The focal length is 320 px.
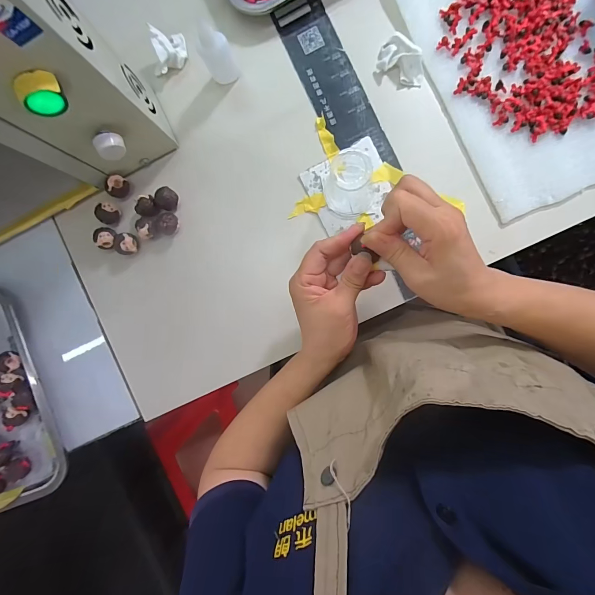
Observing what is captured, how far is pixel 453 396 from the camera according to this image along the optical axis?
0.620 ft

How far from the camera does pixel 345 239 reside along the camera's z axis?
274mm

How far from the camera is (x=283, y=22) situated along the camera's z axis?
37.6 centimetres

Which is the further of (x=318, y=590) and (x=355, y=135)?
(x=355, y=135)

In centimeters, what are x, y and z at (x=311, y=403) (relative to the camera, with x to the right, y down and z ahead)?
(1.3, 9.5, 29.2)

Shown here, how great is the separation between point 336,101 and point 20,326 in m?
0.459

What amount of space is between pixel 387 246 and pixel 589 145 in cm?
27.6

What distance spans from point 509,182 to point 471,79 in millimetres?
117

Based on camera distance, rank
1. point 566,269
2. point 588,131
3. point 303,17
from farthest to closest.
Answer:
point 566,269 > point 303,17 > point 588,131

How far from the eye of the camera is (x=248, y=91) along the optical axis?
0.383 meters

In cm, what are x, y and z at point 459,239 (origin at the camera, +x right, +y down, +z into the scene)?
(11.6, -4.2, 22.6)

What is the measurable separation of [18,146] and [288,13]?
0.318 m

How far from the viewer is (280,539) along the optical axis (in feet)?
0.727

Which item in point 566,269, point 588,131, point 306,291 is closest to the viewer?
point 306,291

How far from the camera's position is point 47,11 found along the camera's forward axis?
230 millimetres

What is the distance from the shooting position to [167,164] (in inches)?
15.42

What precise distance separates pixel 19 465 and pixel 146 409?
0.164 metres

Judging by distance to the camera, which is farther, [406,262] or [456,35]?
[456,35]

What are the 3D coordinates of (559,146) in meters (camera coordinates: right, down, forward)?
(0.279, -0.160, 0.328)

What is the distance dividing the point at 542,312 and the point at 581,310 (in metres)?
0.035

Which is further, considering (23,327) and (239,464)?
(23,327)

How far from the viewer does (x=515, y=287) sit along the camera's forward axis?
0.250m

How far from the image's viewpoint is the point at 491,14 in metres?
0.329
